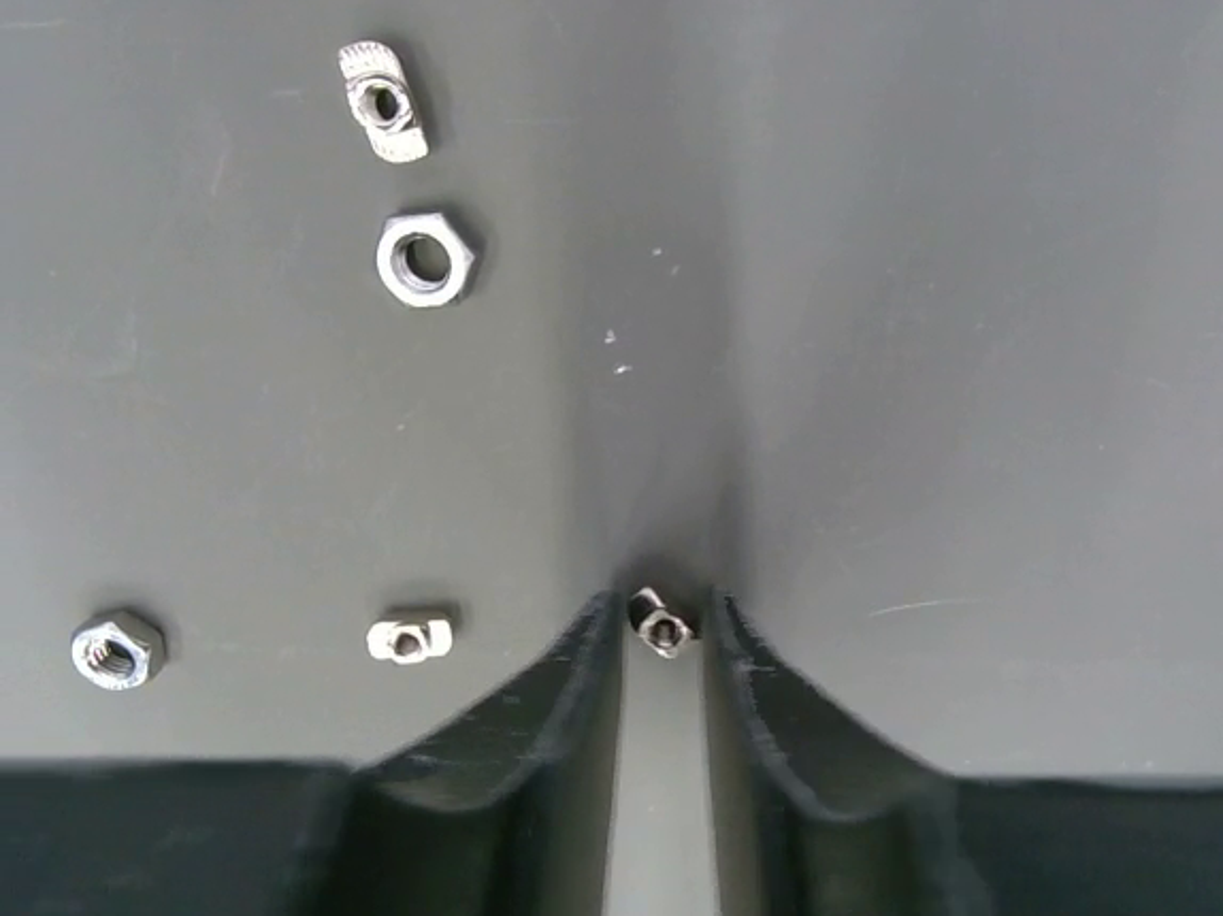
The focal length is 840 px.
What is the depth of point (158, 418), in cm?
13.6
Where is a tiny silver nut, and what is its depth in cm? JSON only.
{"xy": [410, 635], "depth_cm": 15.1}
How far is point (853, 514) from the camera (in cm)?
14.3
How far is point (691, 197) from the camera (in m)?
0.121
